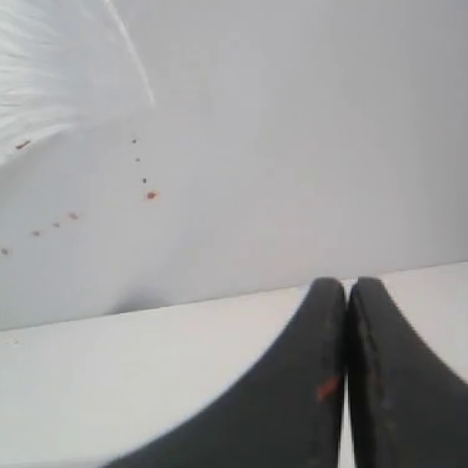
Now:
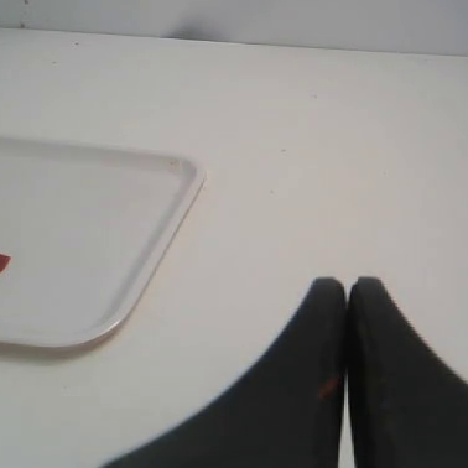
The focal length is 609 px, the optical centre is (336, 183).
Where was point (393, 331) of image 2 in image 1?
on the gripper
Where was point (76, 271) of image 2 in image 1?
out of view
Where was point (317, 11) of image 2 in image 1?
[252, 260]
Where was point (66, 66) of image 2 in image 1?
[5, 370]
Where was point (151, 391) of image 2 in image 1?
out of view
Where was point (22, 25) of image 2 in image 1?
out of view
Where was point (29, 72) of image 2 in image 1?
out of view
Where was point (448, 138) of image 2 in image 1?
hidden
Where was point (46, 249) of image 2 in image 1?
out of view
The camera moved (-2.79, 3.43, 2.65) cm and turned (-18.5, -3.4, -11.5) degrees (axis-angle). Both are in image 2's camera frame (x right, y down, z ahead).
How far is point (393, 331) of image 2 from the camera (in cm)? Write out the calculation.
Same point in image 1: it moves with the camera, so can't triangulate
Estimated depth: about 9.2 cm
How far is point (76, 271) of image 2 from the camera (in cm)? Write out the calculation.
Same point in image 1: out of view, so can't triangulate
Estimated depth: about 36.7 cm
